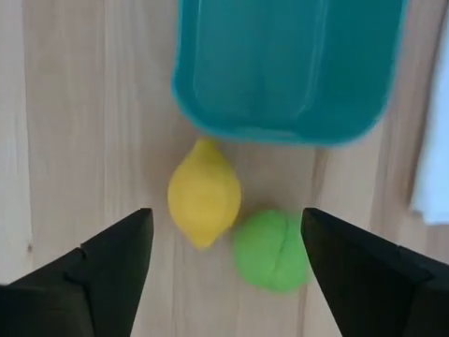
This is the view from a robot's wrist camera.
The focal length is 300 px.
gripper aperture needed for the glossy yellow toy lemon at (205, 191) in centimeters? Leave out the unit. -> 4.4
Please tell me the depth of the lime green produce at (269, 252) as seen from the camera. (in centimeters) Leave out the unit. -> 17.6
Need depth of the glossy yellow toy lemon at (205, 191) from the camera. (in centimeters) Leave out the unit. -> 16.7
